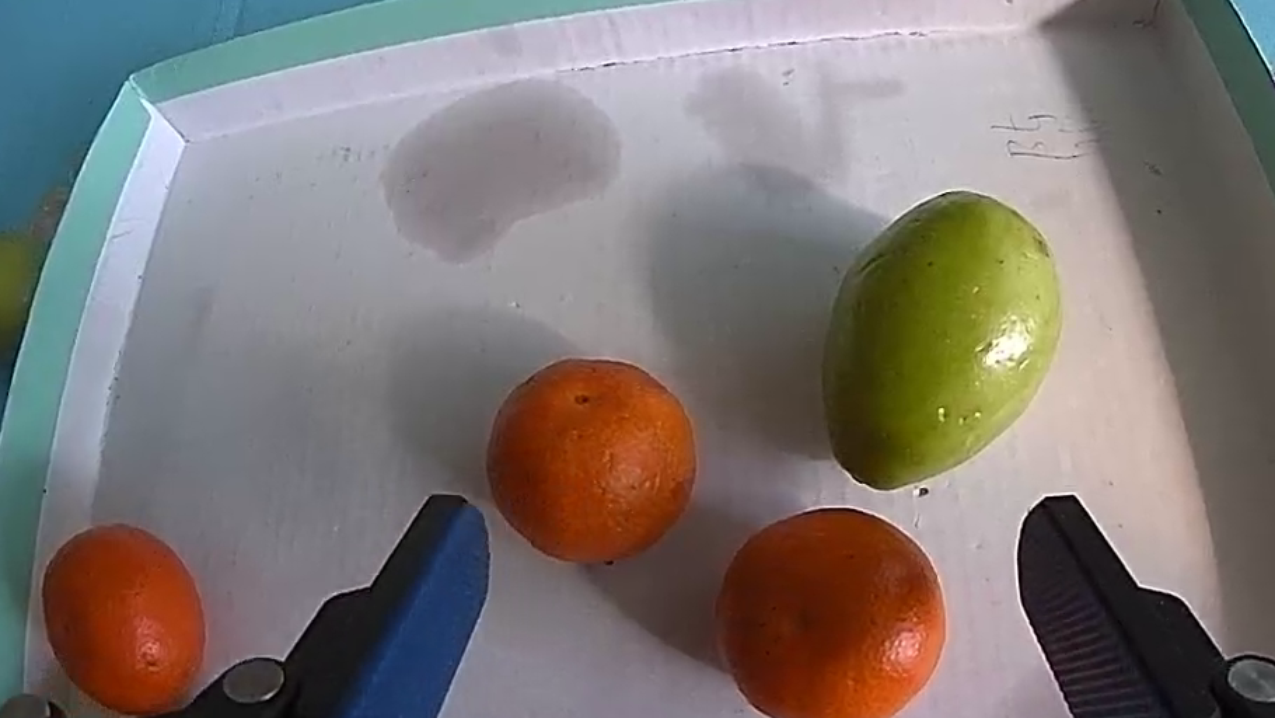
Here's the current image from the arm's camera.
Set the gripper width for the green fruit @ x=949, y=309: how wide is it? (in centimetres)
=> That'd be about 5.0 centimetres.
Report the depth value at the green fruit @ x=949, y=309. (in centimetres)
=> 13.5 centimetres or so.
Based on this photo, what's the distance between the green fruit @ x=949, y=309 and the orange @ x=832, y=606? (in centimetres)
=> Roughly 5.0 centimetres in a straight line.
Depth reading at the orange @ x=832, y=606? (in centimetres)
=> Approximately 11.7 centimetres.
